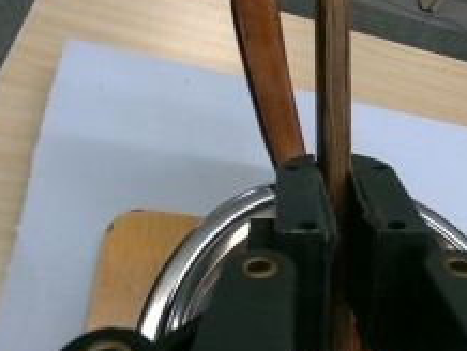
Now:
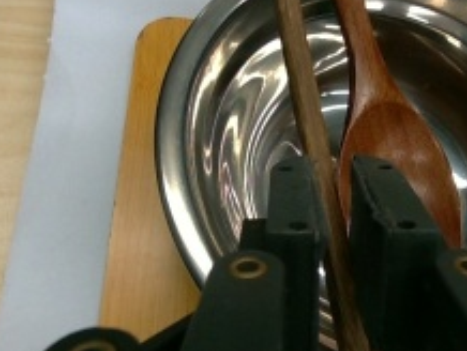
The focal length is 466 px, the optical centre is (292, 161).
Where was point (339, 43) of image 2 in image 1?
hidden
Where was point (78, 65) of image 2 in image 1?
[44, 256]
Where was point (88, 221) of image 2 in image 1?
out of view
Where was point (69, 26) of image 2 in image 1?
[39, 214]
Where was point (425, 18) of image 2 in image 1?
hidden
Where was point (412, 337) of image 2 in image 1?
on the gripper
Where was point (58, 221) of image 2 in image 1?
out of view
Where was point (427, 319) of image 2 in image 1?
on the gripper
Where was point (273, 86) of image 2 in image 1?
hidden
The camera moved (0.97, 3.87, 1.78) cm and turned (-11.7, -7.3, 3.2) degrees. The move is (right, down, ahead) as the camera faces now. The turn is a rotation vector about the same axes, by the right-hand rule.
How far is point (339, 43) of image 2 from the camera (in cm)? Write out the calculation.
Match in image 1: hidden, so can't triangulate
Estimated depth ≈ 15.9 cm
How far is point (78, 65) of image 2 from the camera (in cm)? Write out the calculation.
Match in image 1: (44, 256)
Lens distortion: small
With the camera's turn undone = (44, 256) rotated by (11.7, 7.3, -3.2) degrees = (123, 168)
Shift in y = 168 − 65 = 103 px
Pixels from centre = 168 − 161 = 7 px
Depth = (focal length × move down − pixels from centre × move ahead) / shift = (466 × 3.87 − 7 × 1.78) / 103 = (1803.42 − 12.46) / 103 = 1790.96 / 103 = 17.4 cm
